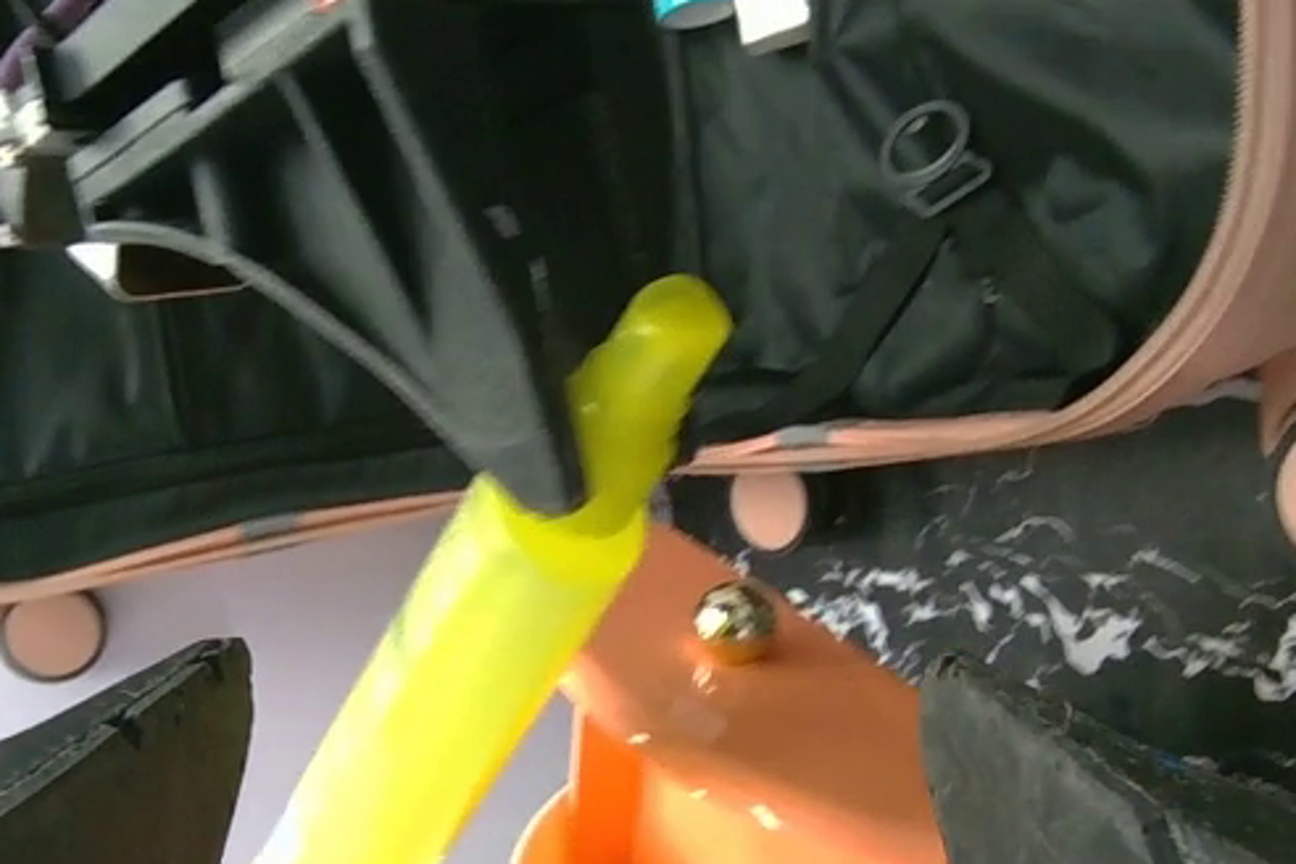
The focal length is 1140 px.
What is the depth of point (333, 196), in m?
0.192
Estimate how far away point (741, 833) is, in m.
0.361
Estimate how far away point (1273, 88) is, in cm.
24.1
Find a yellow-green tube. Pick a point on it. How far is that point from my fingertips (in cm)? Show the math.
Where the fingertips would meet: at (582, 665), depth ≈ 14.9 cm
Yellow-green tube: at (525, 572), depth ≈ 18.9 cm
Forward = object depth − fingertip depth = 18.9 − 14.9 = 4.0 cm
Right of the fingertips ≈ -1.0 cm
Down from the fingertips ≈ -1.1 cm
Straight-line distance = √(forward² + right² + down²) = √(4.0² + (-1.0)² + (-1.1)²) = 4.3 cm
